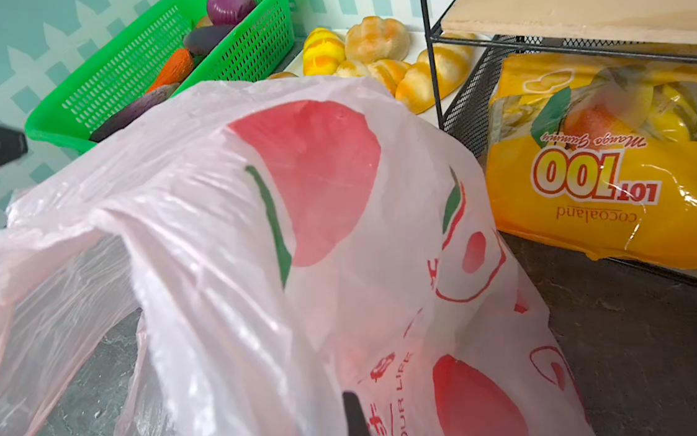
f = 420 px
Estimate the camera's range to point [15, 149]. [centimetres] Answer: 26.8 centimetres or so.
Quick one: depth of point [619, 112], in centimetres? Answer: Approximately 26.3 centimetres.
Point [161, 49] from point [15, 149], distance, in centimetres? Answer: Straight line: 45.6 centimetres.
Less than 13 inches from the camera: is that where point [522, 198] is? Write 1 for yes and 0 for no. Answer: 1
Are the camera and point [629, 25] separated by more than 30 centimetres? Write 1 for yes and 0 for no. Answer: 0
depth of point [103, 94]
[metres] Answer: Maybe 0.597 metres.
